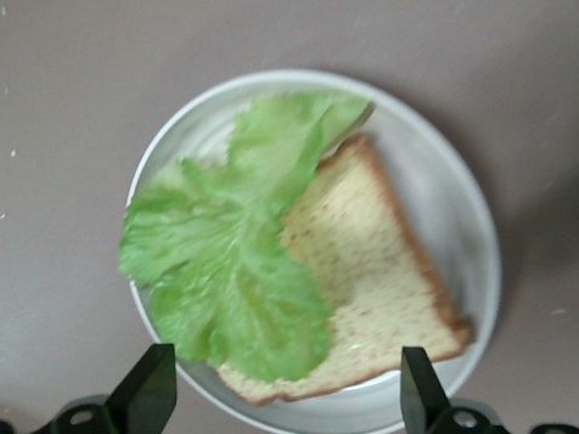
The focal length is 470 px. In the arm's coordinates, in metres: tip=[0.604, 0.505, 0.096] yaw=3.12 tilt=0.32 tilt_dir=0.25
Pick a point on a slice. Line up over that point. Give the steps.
Slice: pixel (348, 230)
Spot straight below the gripper: (344, 285)
Offset right in the picture ≈ 0.001 m
Offset up in the picture ≈ 0.028 m
Picture right, in the arm's axes = (cos(yaw), sin(yaw)) = (cos(3.12), sin(3.12)) = (-1.000, 0.022)
Picture up, in the arm's axes = (-sin(yaw), cos(yaw)) = (-0.022, -1.000)
Move = offset right × picture right + offset up × picture up = 0.001 × (-1.000, 0.022) + 0.028 × (-0.022, -1.000) = (-0.002, -0.028) m
Goal = tip + move = (0.604, 0.505) + (-0.002, -0.028) = (0.602, 0.477) m
Distance to move = √((-0.002)² + (-0.028)²) = 0.028 m
Already lined up (within 0.02 m)? 0.028 ≥ 0.02, so no
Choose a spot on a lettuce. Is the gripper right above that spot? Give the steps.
Lettuce: pixel (235, 300)
Spot straight below the gripper: (344, 285)
Offset right in the picture ≈ -0.053 m
Offset up in the picture ≈ -0.009 m
Picture right, in the arm's axes = (cos(yaw), sin(yaw)) = (cos(3.12), sin(3.12)) = (-1.000, 0.022)
Picture up, in the arm's axes = (-sin(yaw), cos(yaw)) = (-0.022, -1.000)
Move = offset right × picture right + offset up × picture up = -0.053 × (-1.000, 0.022) + (-0.009) × (-0.022, -1.000) = (0.053, 0.008) m
Goal = tip + move = (0.604, 0.505) + (0.053, 0.008) = (0.657, 0.513) m
Distance to move = √(0.053² + 0.008²) = 0.054 m
Lined up (within 0.02 m)? 0.054 ≥ 0.02, so no
